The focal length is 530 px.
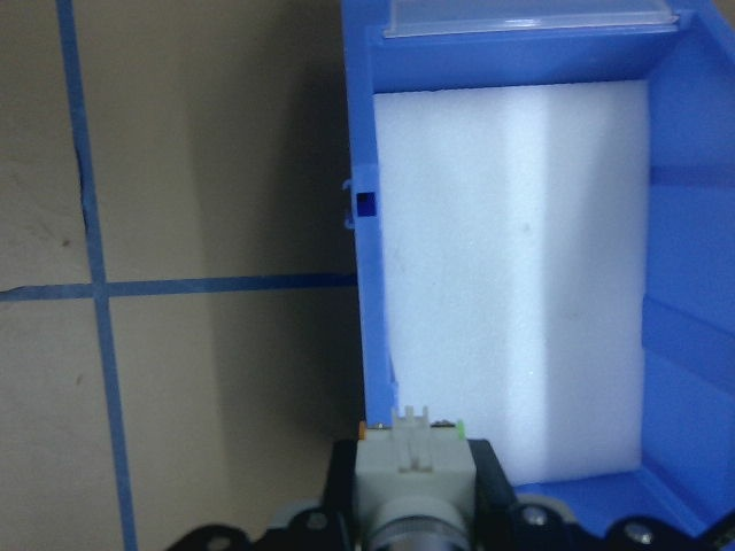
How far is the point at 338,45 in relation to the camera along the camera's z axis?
0.341 m

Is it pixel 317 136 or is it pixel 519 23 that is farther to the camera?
pixel 317 136

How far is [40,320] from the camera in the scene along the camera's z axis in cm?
36.4

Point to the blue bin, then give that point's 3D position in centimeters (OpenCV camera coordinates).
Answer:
(357, 230), at (-0.7, -2.0, 24.2)

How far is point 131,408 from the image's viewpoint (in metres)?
0.378

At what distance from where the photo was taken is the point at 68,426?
1.244 ft

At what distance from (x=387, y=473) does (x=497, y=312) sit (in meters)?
0.249

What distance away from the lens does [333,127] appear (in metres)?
0.350

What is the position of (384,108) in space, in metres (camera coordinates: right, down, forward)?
(0.008, -0.106, 0.338)

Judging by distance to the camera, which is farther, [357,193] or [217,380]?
[217,380]

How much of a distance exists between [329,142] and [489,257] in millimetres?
133

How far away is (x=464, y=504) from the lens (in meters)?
0.136

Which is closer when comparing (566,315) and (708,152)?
(708,152)

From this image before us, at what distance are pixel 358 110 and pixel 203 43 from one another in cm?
14.6

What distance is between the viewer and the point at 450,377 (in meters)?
0.371

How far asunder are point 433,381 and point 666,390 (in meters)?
0.157

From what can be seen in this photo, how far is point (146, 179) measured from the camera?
13.79 inches

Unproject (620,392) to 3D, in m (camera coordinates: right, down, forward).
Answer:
(0.179, 0.085, 0.383)
